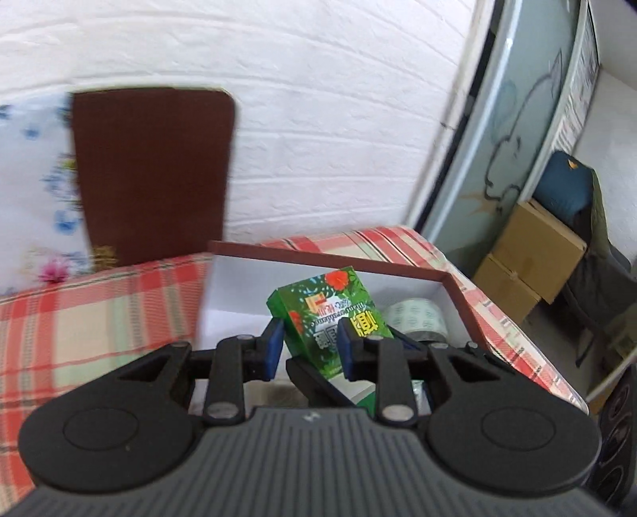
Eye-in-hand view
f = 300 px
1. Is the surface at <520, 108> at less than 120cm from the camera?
yes
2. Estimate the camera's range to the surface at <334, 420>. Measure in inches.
2.3in
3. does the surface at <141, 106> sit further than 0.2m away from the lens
yes
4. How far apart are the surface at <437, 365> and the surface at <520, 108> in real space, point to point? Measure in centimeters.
102.6cm
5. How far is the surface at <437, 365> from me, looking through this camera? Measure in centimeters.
7.9cm
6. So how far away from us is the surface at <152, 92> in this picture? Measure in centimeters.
25.1cm
